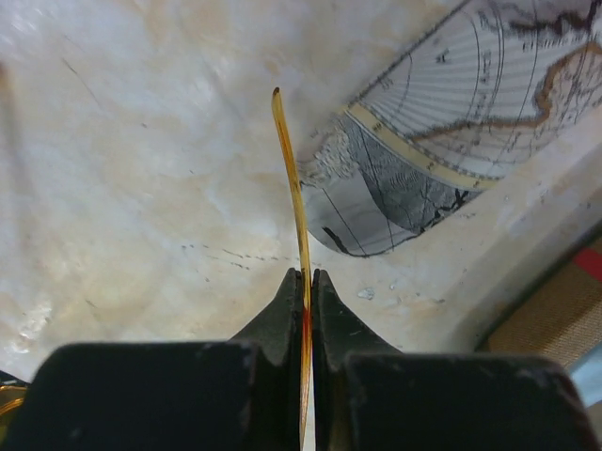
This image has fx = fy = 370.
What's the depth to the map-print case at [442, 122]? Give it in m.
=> Roughly 0.119 m from the viewpoint.
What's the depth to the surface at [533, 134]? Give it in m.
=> Its depth is about 0.128 m.
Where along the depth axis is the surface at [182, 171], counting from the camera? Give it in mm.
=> Maybe 157 mm.
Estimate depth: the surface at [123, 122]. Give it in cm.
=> Around 14.6 cm.
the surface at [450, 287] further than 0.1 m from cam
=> Yes.
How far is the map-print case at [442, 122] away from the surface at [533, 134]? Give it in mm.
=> approx 37 mm
